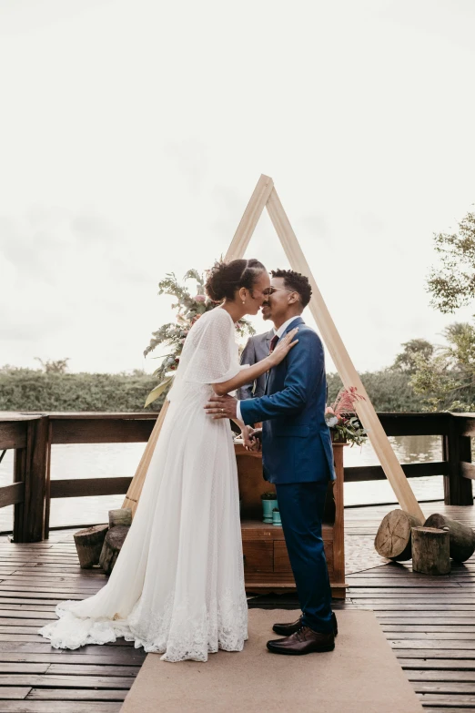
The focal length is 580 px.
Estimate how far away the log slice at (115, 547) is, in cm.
423.0
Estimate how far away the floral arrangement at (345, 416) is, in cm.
387.5
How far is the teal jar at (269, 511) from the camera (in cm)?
397.7
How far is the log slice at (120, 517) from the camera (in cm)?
452.0
